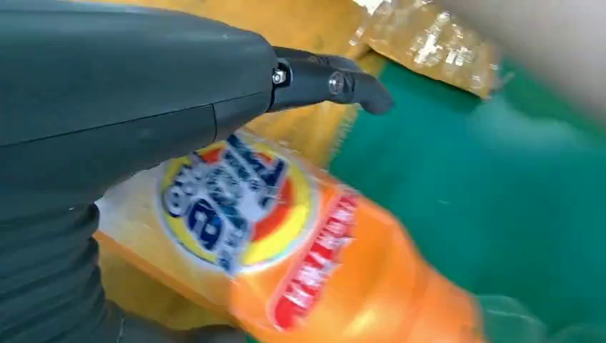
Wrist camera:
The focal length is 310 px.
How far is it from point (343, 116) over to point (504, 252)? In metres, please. Roughly 0.120 metres
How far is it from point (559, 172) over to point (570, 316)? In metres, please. Roughly 0.085 metres
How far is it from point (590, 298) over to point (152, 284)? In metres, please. Roughly 0.214 metres
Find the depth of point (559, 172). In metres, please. Roughly 0.186 metres
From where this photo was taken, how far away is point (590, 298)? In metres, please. Roughly 0.151 metres
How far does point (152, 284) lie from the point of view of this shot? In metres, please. Roughly 0.141 metres
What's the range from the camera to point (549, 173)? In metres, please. Roughly 0.186 metres
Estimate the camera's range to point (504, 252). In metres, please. Roughly 0.164 metres
